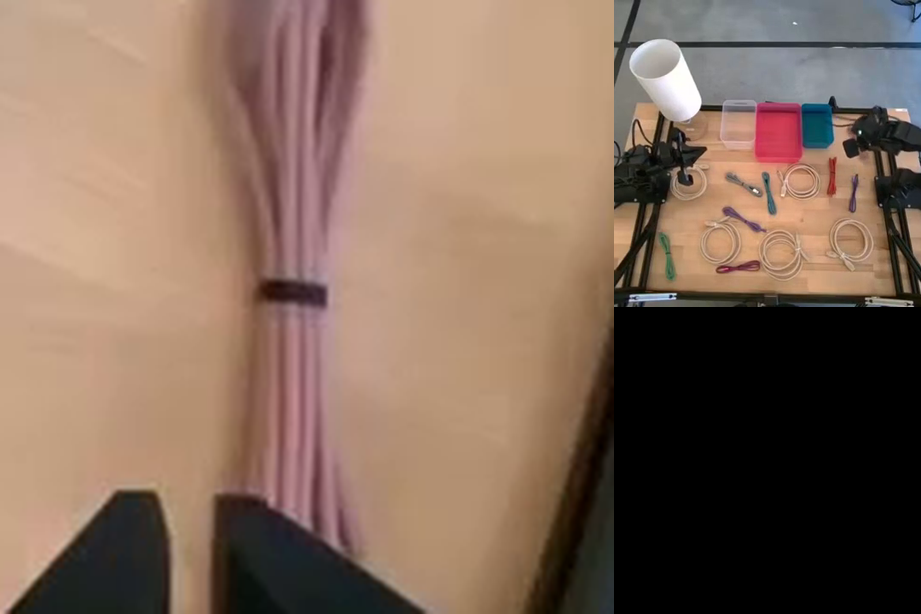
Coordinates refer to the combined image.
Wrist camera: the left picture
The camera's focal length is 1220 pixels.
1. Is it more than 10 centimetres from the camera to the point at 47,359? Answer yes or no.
yes
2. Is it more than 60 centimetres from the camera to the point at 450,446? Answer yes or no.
no
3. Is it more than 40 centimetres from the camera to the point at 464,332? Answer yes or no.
no
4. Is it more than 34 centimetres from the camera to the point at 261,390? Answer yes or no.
no
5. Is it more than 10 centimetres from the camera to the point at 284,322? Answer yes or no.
yes
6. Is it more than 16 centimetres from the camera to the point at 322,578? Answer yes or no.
no
